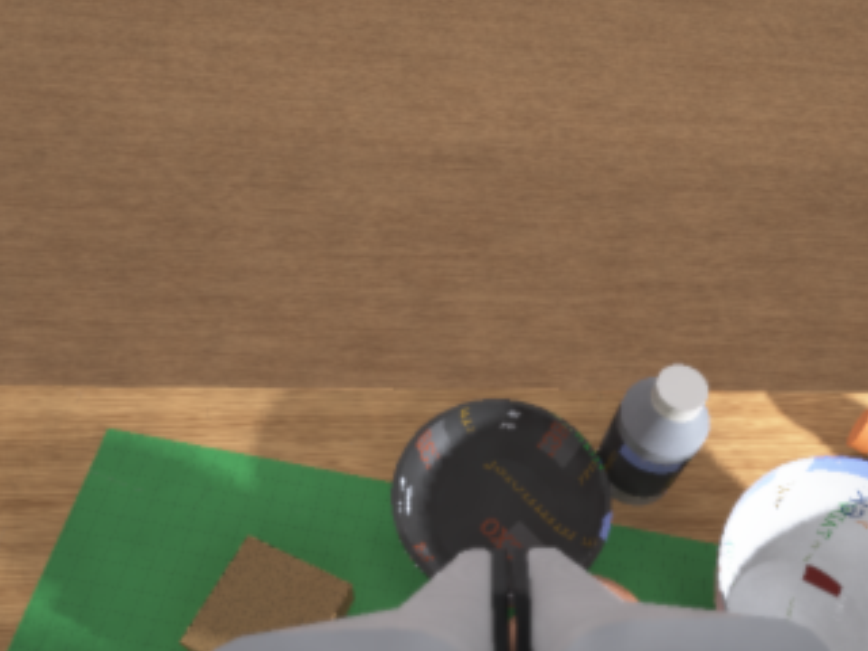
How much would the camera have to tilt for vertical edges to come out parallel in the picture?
55 deg.
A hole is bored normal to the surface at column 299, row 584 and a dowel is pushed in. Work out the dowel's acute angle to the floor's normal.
0 deg.
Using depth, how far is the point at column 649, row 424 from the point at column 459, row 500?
13.3 cm.
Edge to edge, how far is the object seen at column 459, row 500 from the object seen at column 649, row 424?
0.8 cm.
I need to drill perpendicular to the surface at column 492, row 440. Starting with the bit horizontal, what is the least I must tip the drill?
49 deg.
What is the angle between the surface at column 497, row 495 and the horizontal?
0 deg.
